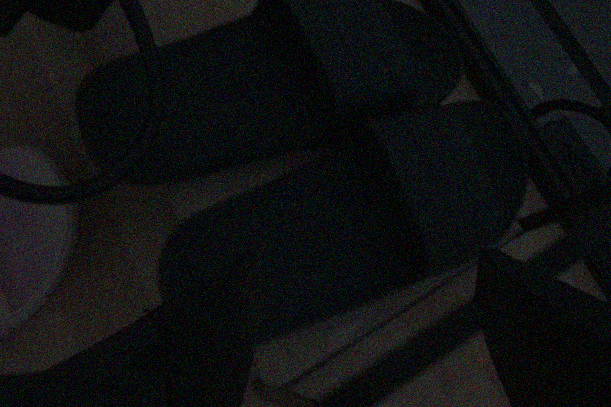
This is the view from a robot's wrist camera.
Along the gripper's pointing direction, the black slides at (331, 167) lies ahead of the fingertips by 184 mm.
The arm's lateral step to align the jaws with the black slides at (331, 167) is 2 mm left.
